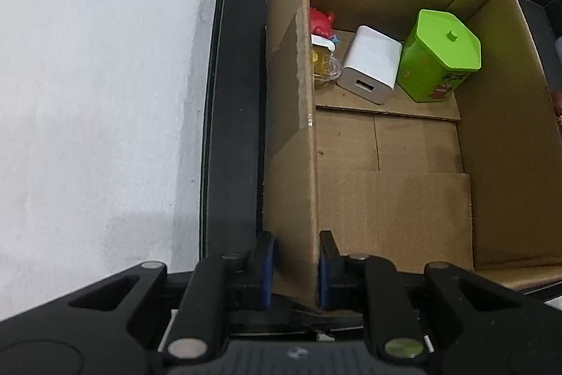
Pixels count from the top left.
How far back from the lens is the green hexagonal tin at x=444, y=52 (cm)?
Roughly 22.6 cm.

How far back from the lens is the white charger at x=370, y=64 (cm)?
Roughly 23.9 cm.

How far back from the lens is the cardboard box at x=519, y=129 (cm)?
Roughly 20.9 cm.

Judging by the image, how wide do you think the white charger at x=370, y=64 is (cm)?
roughly 3.7 cm

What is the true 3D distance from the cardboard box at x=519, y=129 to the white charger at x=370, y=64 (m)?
approx 0.109 m

